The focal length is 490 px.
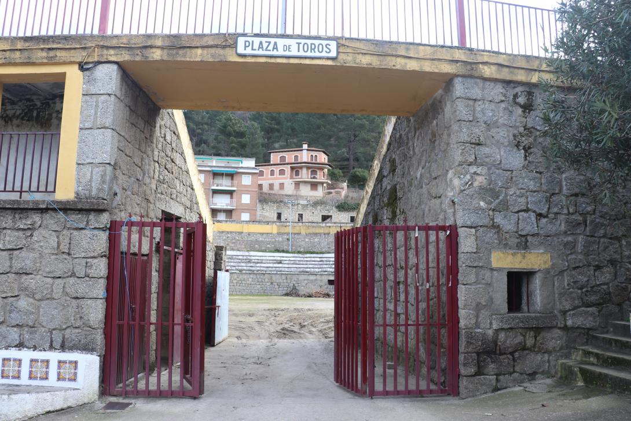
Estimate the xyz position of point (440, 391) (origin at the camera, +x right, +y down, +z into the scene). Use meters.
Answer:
(1.38, 2.00, 5.45)

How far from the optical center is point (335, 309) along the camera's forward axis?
661cm

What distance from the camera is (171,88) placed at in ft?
21.0

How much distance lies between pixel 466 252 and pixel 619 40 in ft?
8.11

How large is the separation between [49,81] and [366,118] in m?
45.4

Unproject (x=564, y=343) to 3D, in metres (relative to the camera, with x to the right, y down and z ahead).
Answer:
(2.80, 1.49, 5.55)

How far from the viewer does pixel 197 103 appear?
6.93 m

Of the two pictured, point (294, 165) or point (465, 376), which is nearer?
point (465, 376)

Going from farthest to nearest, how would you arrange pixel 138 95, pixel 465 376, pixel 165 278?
pixel 165 278 → pixel 138 95 → pixel 465 376

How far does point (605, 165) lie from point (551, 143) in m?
0.87

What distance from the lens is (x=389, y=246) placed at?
8156mm

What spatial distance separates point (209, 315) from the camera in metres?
9.93

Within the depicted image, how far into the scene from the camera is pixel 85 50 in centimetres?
557

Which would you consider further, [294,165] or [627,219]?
[294,165]

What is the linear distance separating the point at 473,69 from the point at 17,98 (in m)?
6.33

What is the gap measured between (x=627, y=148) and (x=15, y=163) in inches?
274

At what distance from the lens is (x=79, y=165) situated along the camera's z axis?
5.41 m

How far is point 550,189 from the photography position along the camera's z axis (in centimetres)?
579

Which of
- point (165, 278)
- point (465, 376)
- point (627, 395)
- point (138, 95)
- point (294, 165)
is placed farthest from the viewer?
point (294, 165)

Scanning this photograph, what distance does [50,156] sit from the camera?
251 inches

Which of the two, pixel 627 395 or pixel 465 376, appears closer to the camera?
pixel 627 395

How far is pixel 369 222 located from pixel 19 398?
6337 millimetres

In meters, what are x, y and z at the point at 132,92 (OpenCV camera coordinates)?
(-2.26, -1.45, 6.11)
